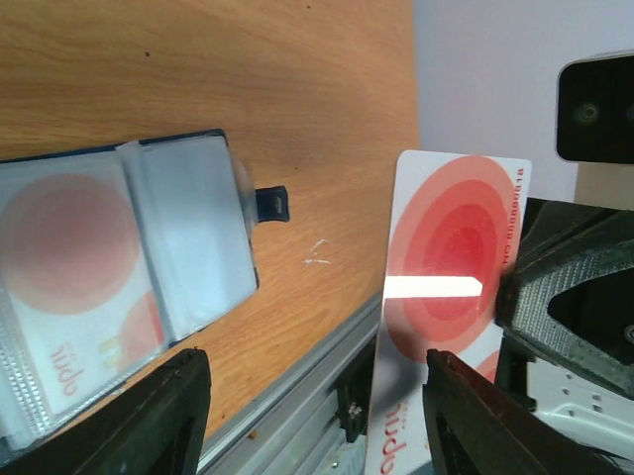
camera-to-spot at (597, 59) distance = 0.150 m
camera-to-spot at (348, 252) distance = 0.393 m
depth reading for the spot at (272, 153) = 0.280 m
